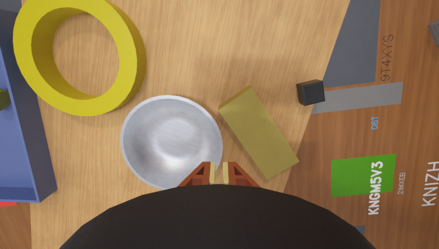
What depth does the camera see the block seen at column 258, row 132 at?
0.206 meters
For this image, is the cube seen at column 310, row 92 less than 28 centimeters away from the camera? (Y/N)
Y
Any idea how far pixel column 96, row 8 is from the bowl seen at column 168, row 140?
0.131 meters
